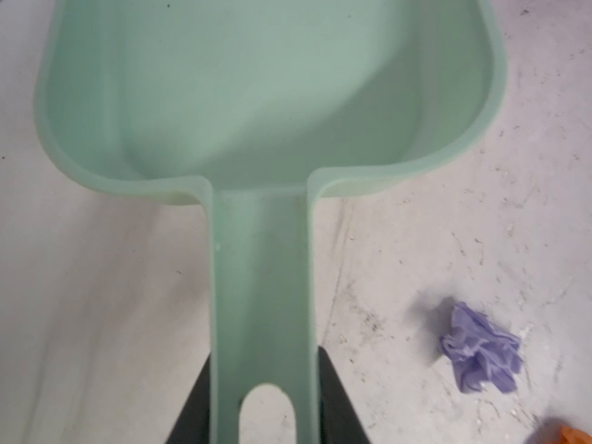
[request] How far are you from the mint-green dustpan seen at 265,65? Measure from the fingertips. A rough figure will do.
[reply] Roughly 117 mm.
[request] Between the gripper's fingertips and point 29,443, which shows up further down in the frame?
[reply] Point 29,443.
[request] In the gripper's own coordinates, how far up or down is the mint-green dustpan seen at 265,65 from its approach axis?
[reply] 73 mm up.
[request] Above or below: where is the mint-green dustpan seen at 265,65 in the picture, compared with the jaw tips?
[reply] Above.
